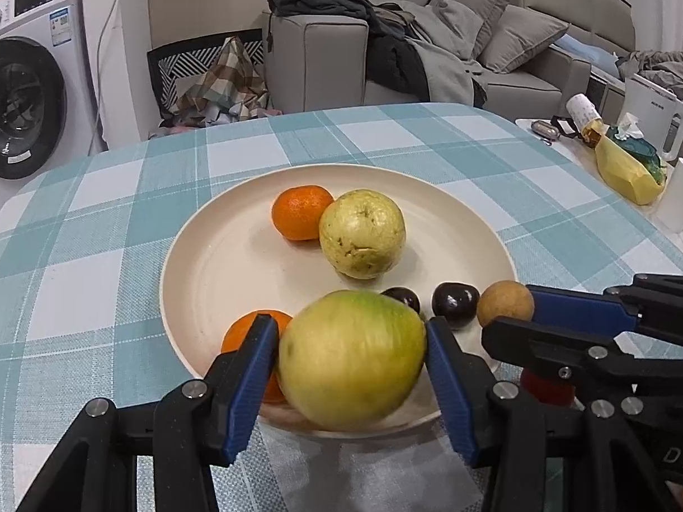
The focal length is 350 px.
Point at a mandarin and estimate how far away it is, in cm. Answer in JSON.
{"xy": [300, 212], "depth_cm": 20.0}
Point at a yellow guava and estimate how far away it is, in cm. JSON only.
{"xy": [362, 234], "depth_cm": 17.0}
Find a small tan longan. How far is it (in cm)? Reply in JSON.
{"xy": [504, 303], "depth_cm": 12.9}
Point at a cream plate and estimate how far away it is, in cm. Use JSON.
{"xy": [225, 263], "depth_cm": 20.2}
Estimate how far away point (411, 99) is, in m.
0.980
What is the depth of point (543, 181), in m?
0.323
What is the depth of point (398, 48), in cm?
90.1
